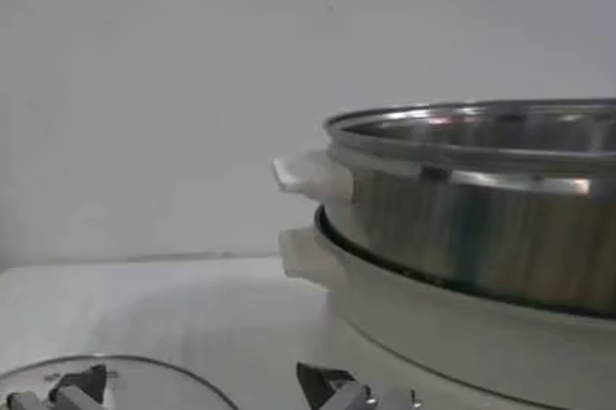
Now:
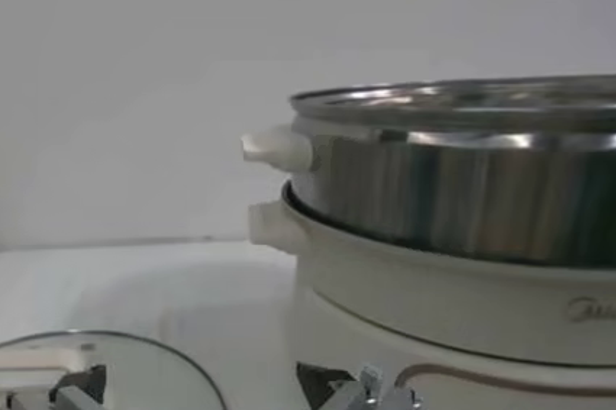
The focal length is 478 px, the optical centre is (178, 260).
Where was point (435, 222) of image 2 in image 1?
[481, 265]
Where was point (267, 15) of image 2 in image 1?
[290, 27]
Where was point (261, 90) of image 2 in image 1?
[283, 104]
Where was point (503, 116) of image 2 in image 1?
[560, 160]
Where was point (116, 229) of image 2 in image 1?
[134, 244]
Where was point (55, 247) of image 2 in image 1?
[73, 261]
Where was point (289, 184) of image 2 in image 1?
[322, 209]
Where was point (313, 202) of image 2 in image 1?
[351, 234]
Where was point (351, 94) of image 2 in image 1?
[388, 115]
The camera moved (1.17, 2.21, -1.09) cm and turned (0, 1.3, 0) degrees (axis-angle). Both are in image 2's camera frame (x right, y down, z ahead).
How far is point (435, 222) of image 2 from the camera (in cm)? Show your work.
In image 1: (481, 265)
Lens distortion: small
With the camera's turn undone = (481, 265) rotated by (0, -1.3, 0) degrees = (466, 265)
Parallax in y = 265 - 222 = 43 px
Pixels from centre = 265 - 260 = 5 px
Depth = (focal length · move down - pixels from centre · move ahead) / parallax = (478 · 2.21 - 5 · (-1.09)) / 43 = (1056.38 - (-5.45)) / 43 = 1061.83 / 43 = 24.7 cm
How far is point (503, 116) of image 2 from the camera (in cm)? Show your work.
In image 1: (560, 160)
Lens distortion: small
With the camera's turn undone = (560, 160) rotated by (0, -1.3, 0) degrees = (543, 162)
Parallax in y = 162 - 116 = 46 px
Pixels from centre = 162 - 260 = -98 px
Depth = (focal length · move down - pixels from centre · move ahead) / parallax = (478 · 2.21 - (-98) · (-1.09)) / 46 = (1056.38 - 106.82) / 46 = 949.56 / 46 = 20.6 cm
